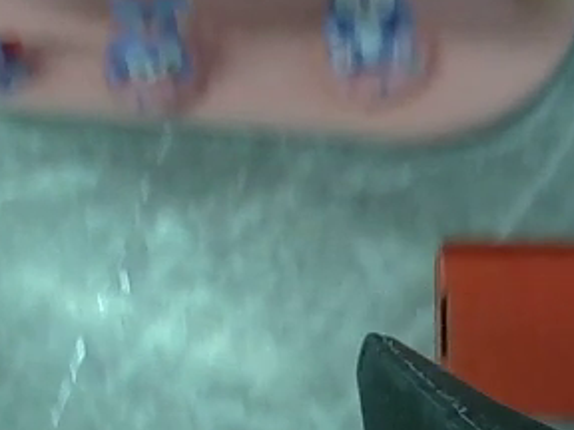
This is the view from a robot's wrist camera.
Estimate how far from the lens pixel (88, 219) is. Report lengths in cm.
Approximately 46 cm.

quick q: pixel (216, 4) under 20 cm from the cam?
No.

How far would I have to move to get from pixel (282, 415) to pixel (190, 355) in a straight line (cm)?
I get 6 cm.

